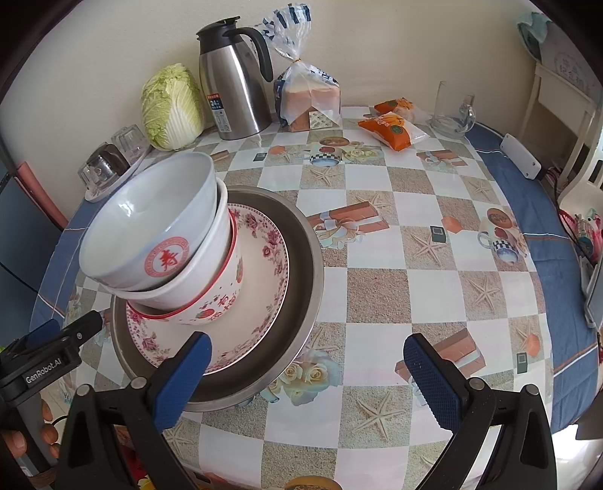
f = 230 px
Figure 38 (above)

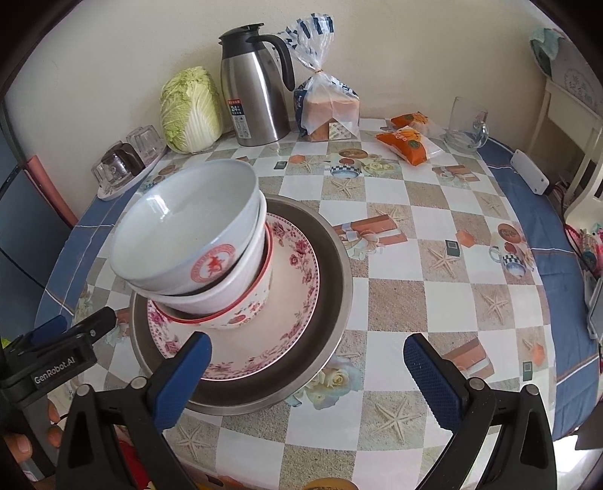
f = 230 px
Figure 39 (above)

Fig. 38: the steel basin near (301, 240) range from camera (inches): 7.9
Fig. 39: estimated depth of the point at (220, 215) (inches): 6.3
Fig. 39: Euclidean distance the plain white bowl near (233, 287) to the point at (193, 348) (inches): 2.0
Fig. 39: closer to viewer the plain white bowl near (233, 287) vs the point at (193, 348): point at (193, 348)
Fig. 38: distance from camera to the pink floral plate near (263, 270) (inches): 8.6
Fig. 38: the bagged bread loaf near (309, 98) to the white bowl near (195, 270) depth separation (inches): 8.2
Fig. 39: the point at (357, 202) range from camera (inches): 12.5
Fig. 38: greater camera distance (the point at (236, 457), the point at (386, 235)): point at (386, 235)
